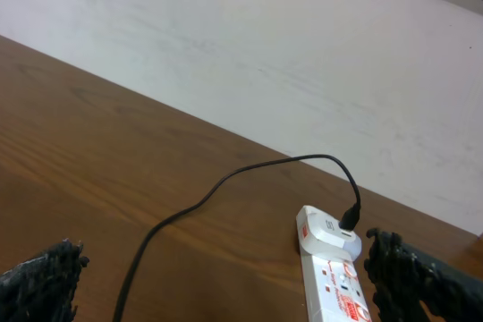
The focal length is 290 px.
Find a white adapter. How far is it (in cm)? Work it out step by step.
Location: (326, 230)
Edges: (301, 268), (354, 261)
Size in the image = √((354 - 301)² + (268 - 261)²) = 53 px
Real size ≈ 6.6 cm
Depth = focal length · real size / size in the image = 290 · 6.6 / 53 = 36.1 cm
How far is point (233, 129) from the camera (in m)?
0.623
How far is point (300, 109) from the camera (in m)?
0.579
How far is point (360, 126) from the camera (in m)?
0.572
